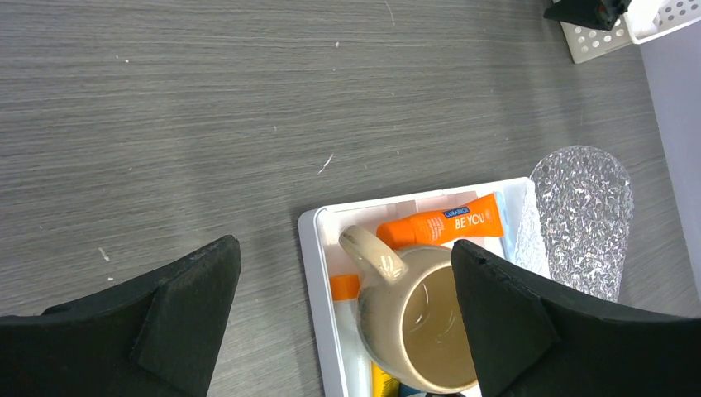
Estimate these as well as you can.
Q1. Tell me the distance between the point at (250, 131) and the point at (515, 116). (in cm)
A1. About 34.5 centimeters, straight-line.

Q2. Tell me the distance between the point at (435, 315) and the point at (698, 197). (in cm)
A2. About 66.2 centimeters, straight-line.

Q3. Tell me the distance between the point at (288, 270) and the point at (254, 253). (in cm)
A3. About 3.3 centimeters, straight-line.

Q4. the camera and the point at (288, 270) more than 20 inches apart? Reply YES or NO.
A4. NO

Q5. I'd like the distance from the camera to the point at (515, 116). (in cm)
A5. The camera is 46.5 centimeters from the point at (515, 116).

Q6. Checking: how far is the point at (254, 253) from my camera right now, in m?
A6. I'd estimate 0.295 meters.

